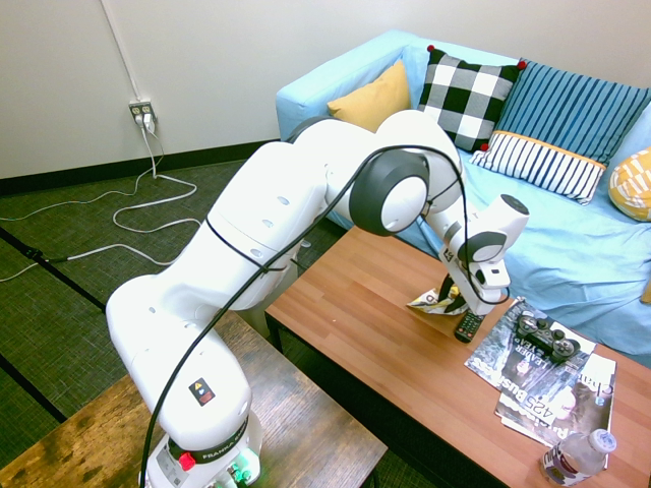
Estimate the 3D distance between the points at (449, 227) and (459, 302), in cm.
25.1
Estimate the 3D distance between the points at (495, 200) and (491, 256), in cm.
11.3
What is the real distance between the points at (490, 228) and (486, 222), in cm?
1.4
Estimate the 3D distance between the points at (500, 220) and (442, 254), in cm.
24.9
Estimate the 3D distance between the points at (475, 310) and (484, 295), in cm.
5.3
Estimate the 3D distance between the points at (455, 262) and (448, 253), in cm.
3.6
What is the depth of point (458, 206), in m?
0.79
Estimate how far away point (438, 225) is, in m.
0.81
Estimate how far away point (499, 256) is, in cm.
84.3
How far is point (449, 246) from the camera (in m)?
0.80
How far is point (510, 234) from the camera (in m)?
0.79
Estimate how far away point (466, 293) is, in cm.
91.3
